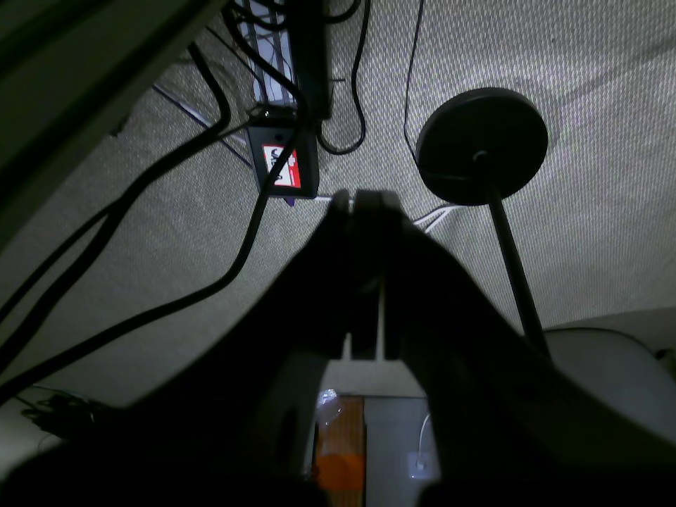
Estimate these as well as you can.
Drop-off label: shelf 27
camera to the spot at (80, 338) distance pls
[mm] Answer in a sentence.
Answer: I'd estimate 1283 millimeters.
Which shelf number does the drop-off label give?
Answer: The drop-off label gives shelf 27.
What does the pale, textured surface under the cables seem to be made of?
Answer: It seems to be made of woven fabric.
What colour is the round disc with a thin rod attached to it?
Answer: The round disc is black.
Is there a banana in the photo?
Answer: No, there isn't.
